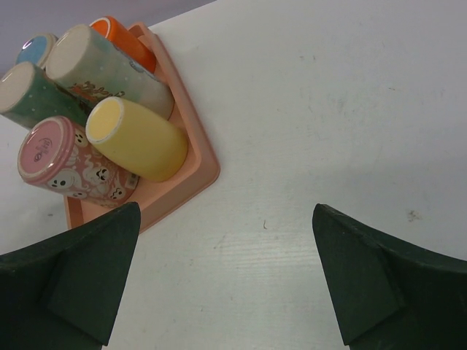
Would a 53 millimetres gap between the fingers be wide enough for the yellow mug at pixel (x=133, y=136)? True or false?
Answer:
False
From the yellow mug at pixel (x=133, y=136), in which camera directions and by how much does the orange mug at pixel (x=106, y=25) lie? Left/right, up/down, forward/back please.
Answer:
Left by 74 millimetres; up by 171 millimetres; forward by 97 millimetres
